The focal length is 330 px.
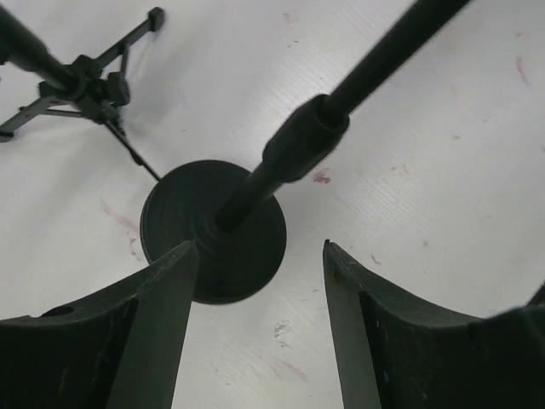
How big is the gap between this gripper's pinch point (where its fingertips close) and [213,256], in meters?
0.083

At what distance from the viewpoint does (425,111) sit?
31.8cm

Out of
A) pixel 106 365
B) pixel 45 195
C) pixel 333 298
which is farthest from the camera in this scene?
pixel 45 195

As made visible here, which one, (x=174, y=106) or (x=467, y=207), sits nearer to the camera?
(x=174, y=106)

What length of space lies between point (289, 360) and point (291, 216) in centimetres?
13.1

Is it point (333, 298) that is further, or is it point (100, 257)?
point (100, 257)

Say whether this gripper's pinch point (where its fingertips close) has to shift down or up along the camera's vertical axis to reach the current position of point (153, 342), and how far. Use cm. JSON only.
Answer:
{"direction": "down", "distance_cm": 2.0}

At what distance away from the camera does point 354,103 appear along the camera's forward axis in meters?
0.112

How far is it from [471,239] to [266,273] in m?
0.214

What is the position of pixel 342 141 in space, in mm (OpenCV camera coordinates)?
(63, -63, 310)

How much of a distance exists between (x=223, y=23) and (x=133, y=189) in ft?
0.561

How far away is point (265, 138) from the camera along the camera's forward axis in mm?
303

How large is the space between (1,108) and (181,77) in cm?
15.4

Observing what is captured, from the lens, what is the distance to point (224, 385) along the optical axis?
0.965ft

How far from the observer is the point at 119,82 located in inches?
8.68

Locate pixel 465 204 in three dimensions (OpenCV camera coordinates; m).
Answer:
(0.184, -0.004, 0.319)

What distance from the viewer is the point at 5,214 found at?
0.920 ft

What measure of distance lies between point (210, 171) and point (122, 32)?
0.166 meters

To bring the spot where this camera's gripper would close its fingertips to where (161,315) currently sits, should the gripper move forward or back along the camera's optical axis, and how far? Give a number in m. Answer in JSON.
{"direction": "back", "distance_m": 0.048}

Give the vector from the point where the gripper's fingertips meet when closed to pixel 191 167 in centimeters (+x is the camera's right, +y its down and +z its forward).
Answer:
(-5.3, -4.8, 8.6)

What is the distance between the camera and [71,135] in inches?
11.28

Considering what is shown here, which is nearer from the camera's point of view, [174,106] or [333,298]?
[333,298]

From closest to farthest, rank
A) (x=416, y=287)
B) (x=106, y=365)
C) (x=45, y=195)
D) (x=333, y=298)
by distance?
(x=106, y=365) < (x=333, y=298) < (x=45, y=195) < (x=416, y=287)

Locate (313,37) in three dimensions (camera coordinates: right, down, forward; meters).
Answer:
(0.037, -0.160, 0.309)

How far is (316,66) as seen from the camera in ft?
1.014

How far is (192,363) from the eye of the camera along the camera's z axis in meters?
0.292

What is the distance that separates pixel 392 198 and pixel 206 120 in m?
0.185
